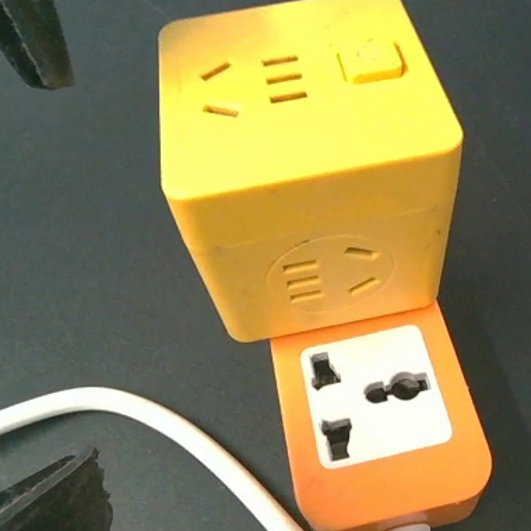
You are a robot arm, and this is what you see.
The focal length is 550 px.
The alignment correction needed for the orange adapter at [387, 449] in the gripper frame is 7 mm to the right and 21 mm down.
